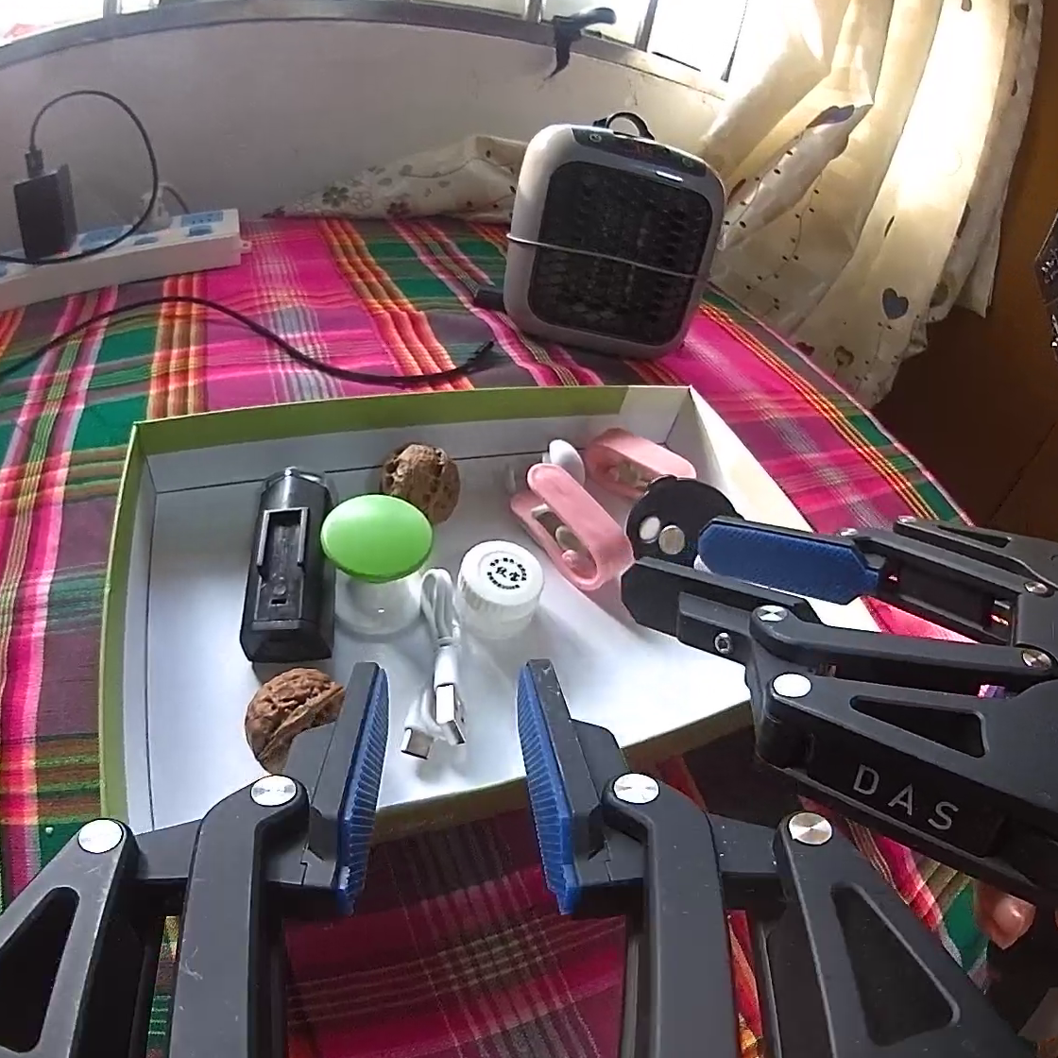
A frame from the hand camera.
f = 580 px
<question>Jaw opening for the white cap at column 500, row 580, in cm? Number only.</question>
<answer>2.5</answer>
<question>Work out how far the white cap at column 500, row 580 is from the camera's viewpoint. Report lengths in cm. Number only.</question>
<answer>17.9</answer>
